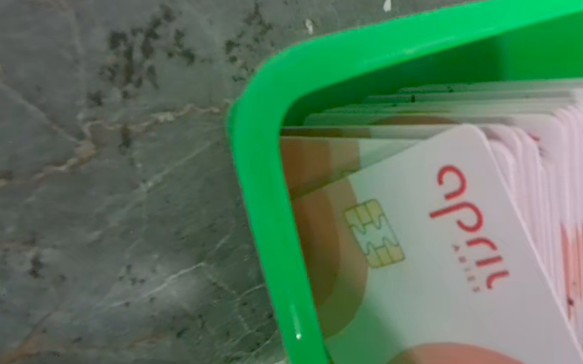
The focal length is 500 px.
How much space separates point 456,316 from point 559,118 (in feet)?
0.11

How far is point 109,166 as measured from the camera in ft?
0.32

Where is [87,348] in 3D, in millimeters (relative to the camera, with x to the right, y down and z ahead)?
(-34, 28, 102)

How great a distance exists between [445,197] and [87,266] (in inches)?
2.52

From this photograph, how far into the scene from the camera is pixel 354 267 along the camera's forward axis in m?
0.09

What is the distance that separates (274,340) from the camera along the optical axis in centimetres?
11.6

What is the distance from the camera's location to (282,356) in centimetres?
11.7

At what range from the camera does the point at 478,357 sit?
0.08 metres

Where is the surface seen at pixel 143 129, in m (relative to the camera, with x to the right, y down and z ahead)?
(-0.024, -0.009, 0.098)

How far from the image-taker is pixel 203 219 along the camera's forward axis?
0.10 metres

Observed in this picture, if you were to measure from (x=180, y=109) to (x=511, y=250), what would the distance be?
64mm

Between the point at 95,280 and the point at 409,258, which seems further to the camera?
the point at 95,280

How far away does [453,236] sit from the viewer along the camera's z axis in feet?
0.24

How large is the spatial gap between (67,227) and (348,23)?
0.06m

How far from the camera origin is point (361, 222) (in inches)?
3.22

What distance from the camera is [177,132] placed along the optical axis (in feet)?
0.33

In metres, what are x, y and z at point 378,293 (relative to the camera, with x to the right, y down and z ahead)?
(0.015, 0.018, 0.084)

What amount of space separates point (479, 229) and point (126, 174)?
0.205 feet
